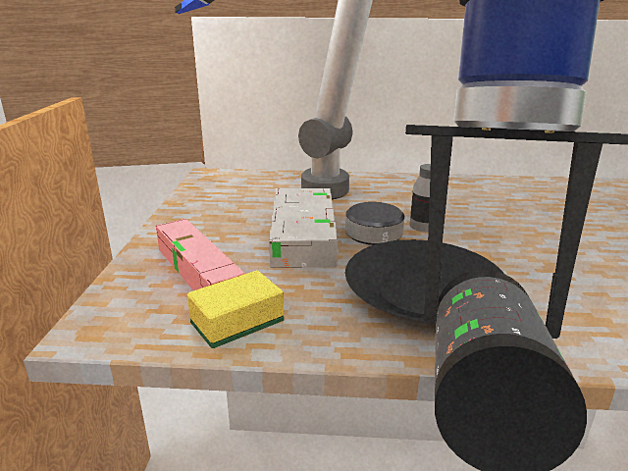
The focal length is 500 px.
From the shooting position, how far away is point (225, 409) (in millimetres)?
1574

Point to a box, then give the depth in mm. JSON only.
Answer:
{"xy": [194, 255], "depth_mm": 599}

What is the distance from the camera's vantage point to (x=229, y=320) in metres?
0.501

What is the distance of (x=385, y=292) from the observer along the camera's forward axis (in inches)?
23.25

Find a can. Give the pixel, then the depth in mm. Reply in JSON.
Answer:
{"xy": [374, 223], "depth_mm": 695}

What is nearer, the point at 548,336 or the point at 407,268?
the point at 548,336

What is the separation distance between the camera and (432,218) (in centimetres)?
31.8

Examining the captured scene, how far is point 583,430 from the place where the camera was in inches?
8.97

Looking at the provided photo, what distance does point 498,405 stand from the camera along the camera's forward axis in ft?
0.771

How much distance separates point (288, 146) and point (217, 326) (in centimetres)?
68.1

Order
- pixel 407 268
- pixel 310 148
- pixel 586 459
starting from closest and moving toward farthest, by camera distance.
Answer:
pixel 407 268
pixel 310 148
pixel 586 459

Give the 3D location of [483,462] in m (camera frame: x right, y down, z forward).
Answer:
(0.082, 0.109, 0.242)

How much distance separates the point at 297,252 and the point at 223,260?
101 mm

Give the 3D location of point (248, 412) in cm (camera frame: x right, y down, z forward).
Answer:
(-19.1, 51.7, 146.7)

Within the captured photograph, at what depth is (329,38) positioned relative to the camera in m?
1.009

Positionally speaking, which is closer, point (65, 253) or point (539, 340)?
point (539, 340)

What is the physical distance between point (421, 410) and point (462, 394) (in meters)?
1.278

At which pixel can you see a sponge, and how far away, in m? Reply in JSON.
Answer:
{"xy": [235, 308], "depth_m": 0.501}

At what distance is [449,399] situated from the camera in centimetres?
24.0

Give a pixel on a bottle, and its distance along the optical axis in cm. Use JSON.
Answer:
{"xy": [502, 379], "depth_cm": 23.2}

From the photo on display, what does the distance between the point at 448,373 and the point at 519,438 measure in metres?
0.044
